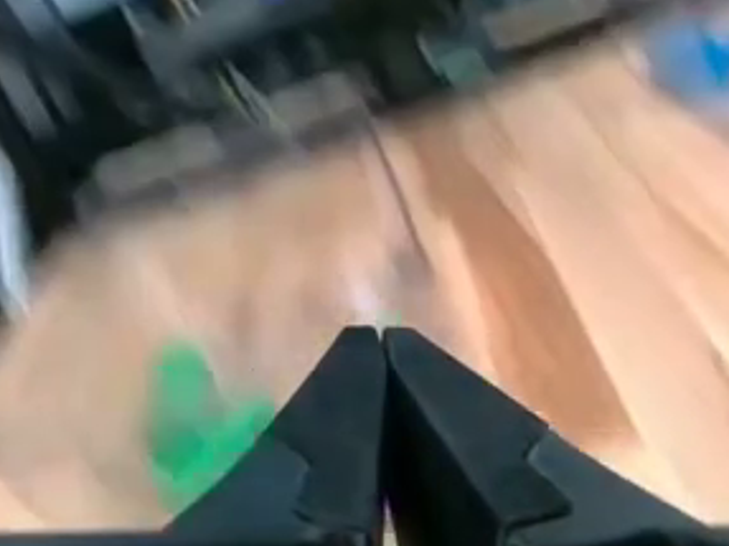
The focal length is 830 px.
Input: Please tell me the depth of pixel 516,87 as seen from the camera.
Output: 718 millimeters
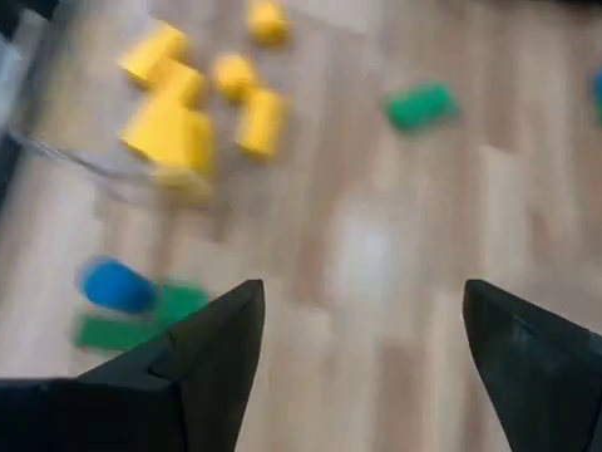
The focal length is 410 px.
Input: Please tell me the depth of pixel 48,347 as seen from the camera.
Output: 316 millimeters
